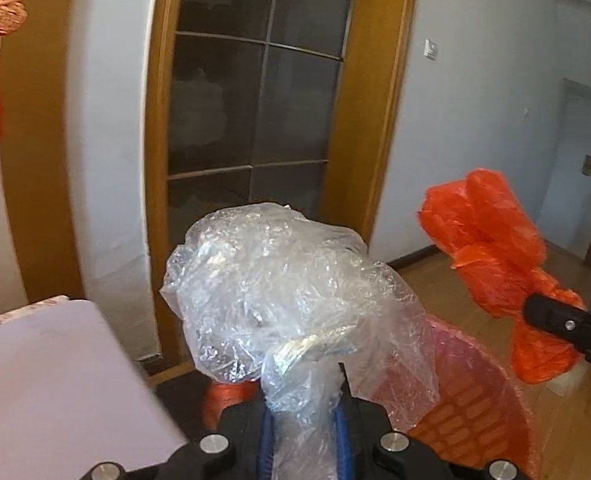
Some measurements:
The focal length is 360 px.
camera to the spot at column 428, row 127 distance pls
It's 165.1cm away.
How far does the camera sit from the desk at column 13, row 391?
21.3cm or so.
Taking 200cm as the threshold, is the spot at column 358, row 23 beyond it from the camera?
no
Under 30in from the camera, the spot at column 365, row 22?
no
